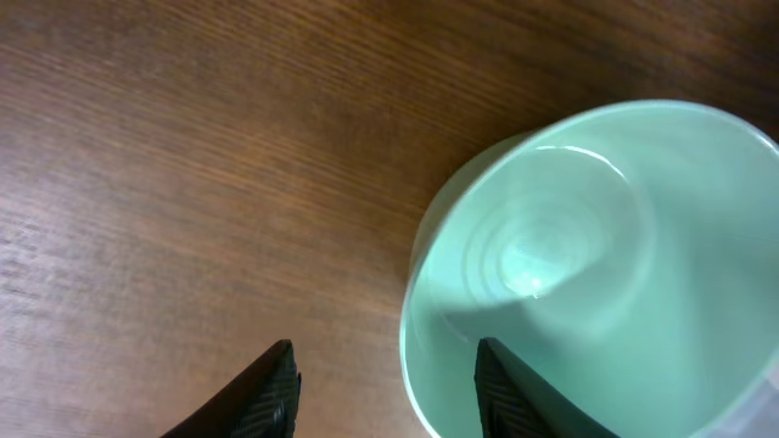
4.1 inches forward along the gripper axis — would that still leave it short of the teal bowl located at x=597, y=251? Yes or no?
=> No
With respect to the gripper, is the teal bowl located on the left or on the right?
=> right
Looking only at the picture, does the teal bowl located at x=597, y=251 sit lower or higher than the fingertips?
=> Higher
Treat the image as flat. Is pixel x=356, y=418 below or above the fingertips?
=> Below
